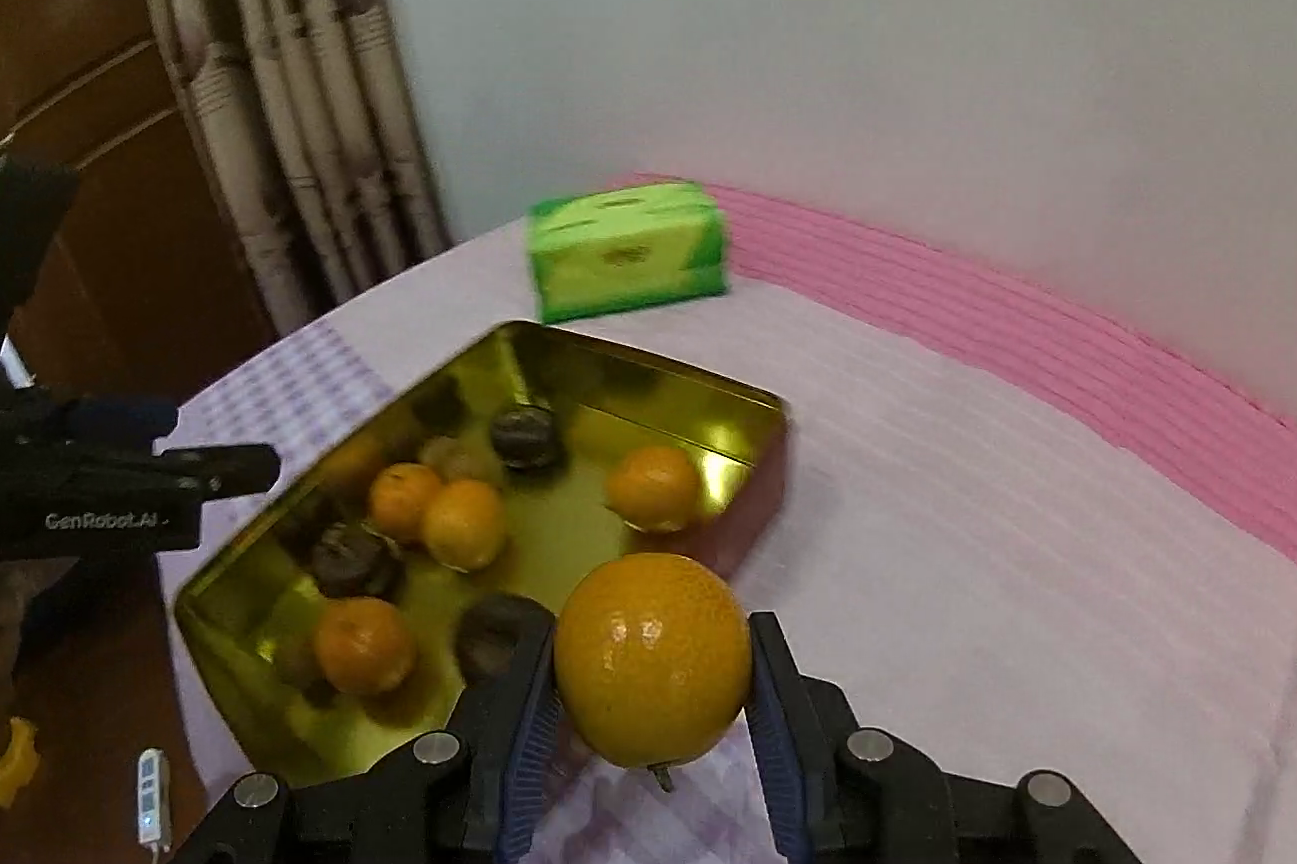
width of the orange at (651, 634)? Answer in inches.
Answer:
About 1.3 in
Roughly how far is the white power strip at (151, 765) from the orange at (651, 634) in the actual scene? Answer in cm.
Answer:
About 106.8 cm
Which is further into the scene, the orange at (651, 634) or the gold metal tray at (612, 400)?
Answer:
The gold metal tray
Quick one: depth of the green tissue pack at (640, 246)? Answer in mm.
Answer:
About 384 mm
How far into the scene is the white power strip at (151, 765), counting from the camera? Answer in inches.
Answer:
About 26.2 in
